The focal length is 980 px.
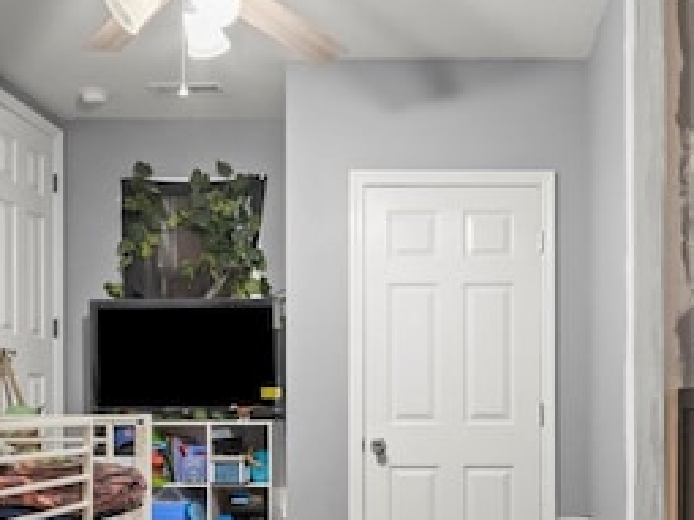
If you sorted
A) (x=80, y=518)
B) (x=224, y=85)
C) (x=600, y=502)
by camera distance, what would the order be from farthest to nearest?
(x=224, y=85), (x=600, y=502), (x=80, y=518)

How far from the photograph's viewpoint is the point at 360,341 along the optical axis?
418 cm

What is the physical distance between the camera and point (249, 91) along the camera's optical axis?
472cm

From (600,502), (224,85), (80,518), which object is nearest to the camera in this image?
(80,518)

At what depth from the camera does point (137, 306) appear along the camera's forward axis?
483cm

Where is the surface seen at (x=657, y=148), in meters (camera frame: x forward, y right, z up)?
(3.16, 1.01, 0.36)

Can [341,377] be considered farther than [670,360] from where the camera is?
Yes

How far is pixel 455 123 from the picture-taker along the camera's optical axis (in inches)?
168

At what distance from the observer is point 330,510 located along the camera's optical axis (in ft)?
13.5

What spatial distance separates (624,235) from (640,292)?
0.26 metres

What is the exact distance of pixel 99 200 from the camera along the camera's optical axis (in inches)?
204

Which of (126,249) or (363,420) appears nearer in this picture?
(363,420)

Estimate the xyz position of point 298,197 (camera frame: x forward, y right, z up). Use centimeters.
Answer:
(430, -20, 26)

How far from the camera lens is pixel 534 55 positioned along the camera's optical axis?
13.9 feet

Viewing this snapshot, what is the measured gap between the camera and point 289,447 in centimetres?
413

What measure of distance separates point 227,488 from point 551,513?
1.54 m

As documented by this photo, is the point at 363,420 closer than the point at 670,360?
No

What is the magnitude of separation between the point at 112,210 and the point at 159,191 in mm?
259

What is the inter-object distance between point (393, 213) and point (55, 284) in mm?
1870

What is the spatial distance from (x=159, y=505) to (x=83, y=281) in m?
1.28

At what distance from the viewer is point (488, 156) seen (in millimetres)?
4251

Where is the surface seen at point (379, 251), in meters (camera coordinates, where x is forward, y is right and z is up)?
(4.23, 0.15, 0.03)

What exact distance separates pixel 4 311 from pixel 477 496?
2.27 m
